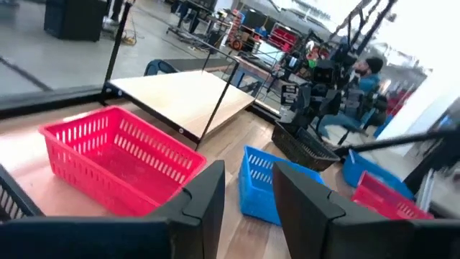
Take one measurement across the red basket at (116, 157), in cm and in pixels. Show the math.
True size ≈ 11.8 cm
Edge pixels: (92, 197), (139, 118)
Size in the image = √((139 - 92)² + (197 - 118)²) = 92 px
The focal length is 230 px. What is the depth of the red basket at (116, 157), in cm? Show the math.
Depth = focal length × true size / size in the image = 230 × 11.8 / 92 = 29.5 cm
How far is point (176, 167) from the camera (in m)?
0.323
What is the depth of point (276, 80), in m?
1.798
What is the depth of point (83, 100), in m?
0.394
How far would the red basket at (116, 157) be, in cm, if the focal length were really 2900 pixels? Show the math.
Depth = focal length × true size / size in the image = 2900 × 11.8 / 92 = 372.0 cm
